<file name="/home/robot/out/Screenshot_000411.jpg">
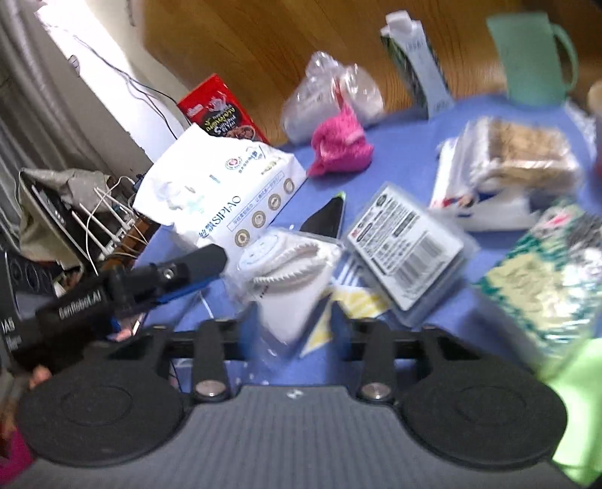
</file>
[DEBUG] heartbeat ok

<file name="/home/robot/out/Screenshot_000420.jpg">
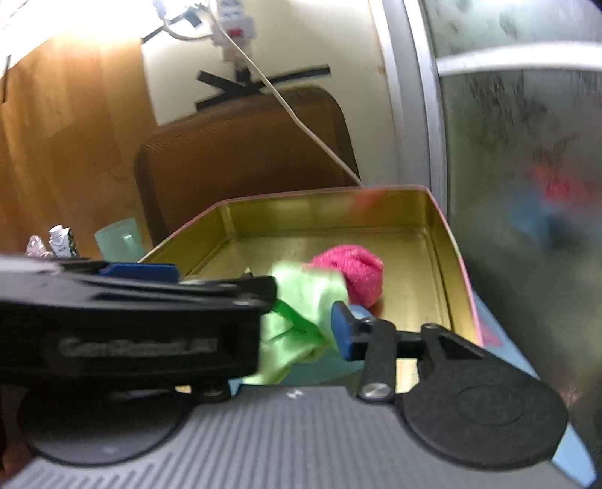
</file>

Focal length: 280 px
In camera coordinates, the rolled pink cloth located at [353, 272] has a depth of 23 centimeters.
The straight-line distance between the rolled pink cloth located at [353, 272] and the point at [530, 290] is 25 centimeters.
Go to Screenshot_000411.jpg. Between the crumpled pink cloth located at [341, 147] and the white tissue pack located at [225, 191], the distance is 13 centimeters.
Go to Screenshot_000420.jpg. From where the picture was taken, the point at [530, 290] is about 25 centimeters away.
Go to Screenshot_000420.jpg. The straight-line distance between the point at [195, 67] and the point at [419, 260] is 45 centimeters.
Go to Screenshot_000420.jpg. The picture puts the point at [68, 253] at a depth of 39 centimeters.
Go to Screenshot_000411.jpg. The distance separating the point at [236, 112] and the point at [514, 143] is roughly 44 centimeters.
